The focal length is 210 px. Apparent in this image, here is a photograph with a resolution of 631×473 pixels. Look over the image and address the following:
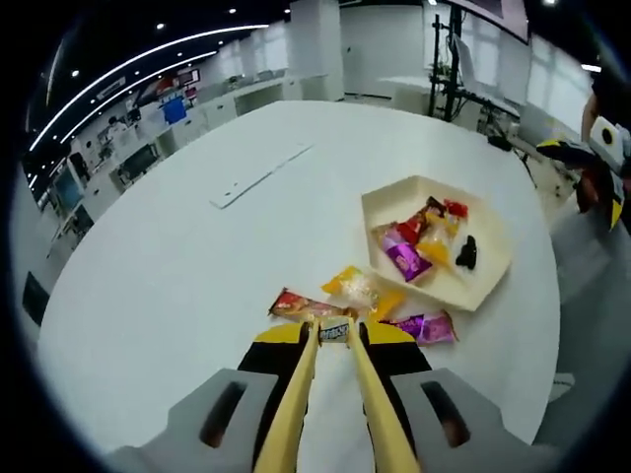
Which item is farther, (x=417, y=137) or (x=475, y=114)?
(x=475, y=114)

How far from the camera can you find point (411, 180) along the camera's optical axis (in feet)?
0.996

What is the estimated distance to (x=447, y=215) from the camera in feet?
0.871

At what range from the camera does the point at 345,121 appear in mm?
600

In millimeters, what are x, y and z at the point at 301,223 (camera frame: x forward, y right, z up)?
(297, -42, 16)

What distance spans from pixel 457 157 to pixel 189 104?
5.428 meters

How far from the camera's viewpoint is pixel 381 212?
0.943ft

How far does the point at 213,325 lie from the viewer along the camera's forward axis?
7.70 inches

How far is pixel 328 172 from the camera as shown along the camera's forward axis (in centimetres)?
38.3

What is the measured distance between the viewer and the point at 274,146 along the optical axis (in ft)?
1.650

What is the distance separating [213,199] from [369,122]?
1.668ft

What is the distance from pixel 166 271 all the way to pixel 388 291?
0.321 m

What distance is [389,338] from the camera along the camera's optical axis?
0.275 ft

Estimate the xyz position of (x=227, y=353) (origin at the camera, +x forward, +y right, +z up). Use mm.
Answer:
(174, -109, -126)

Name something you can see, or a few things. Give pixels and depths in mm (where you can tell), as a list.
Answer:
- small wrapped candy (334,331)
- white tabletop (177,256): 269 mm
- red-and-orange bar (301,306): 198 mm
- purple packet (424,326): 166 mm
- cream hexagonal container (493,281): 178 mm
- yellow packet (359,289): 199 mm

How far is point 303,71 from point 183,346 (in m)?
4.801

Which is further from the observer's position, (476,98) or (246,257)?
(476,98)

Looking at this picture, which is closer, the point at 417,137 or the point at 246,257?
the point at 246,257
